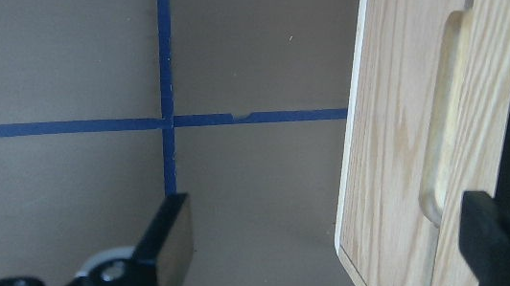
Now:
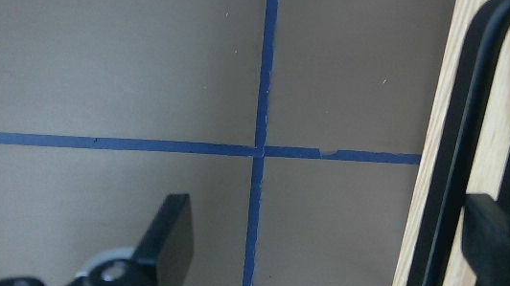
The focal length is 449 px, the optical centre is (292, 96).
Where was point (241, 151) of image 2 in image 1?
[148, 124]
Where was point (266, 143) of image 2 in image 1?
[174, 114]
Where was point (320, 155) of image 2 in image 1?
[233, 120]
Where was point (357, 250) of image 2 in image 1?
[283, 213]
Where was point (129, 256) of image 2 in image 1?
on the gripper
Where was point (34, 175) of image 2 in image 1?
out of view
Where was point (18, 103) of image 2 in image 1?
out of view
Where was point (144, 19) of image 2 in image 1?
out of view
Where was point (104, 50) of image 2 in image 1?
out of view
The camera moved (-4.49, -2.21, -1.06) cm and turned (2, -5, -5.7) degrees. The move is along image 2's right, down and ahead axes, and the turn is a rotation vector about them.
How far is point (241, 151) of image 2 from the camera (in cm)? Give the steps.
In image 1: (148, 124)
Lens distortion: small
Without the rotation = (148, 124) rotated by (-2, 5, 5.7) degrees = (187, 127)
Parallax in x = 187 - 241 = -54 px
Pixels from centre = 187 - 292 = -105 px
Depth = (focal length * move right - pixels from centre * move ahead) / parallax = (449 * (-4.49) - (-105) * (-1.06)) / (-54) = (-2016.01 - 111.3) / (-54) = -2127.31 / (-54) = 39.4 cm
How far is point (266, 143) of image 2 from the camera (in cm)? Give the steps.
In image 1: (174, 114)
Lens distortion: small
Without the rotation = (174, 114) rotated by (-2, 5, 5.7) degrees = (213, 120)
Parallax in x = 213 - 266 = -53 px
Pixels from centre = 213 - 292 = -79 px
Depth = (focal length * move right - pixels from centre * move ahead) / parallax = (449 * (-4.49) - (-79) * (-1.06)) / (-53) = (-2016.01 - 83.74) / (-53) = -2099.75 / (-53) = 39.6 cm
